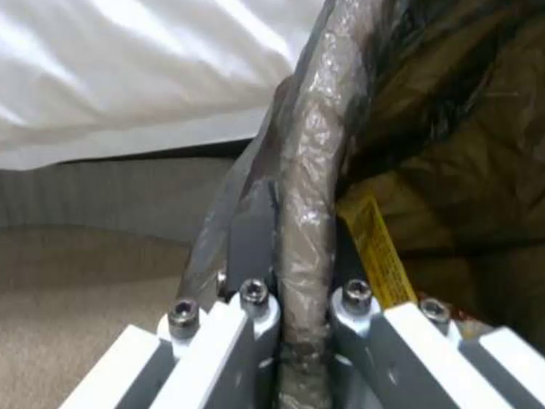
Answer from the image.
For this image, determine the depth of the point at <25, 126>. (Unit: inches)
15.0 in
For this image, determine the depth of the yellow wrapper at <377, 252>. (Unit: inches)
9.9 in
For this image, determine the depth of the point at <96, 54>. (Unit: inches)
14.4 in
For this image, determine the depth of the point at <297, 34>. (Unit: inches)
16.1 in
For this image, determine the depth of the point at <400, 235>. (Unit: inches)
10.5 in
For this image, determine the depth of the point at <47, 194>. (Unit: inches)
24.2 in
